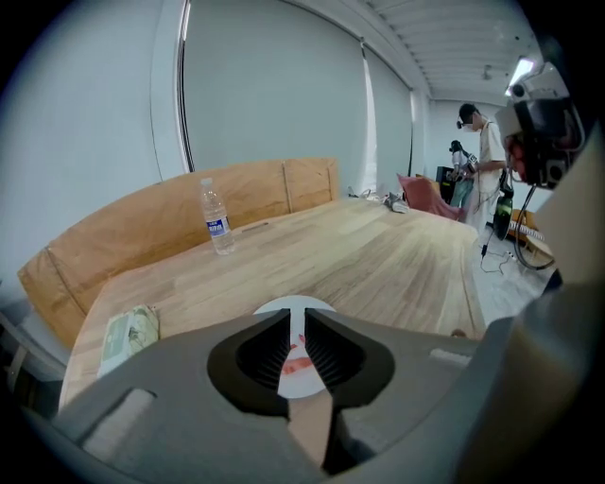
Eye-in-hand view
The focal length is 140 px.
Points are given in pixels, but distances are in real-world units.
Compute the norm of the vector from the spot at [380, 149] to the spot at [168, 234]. 228.6 cm
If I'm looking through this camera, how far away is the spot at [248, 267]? 35.8 cm
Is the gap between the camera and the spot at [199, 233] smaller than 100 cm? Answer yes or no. yes
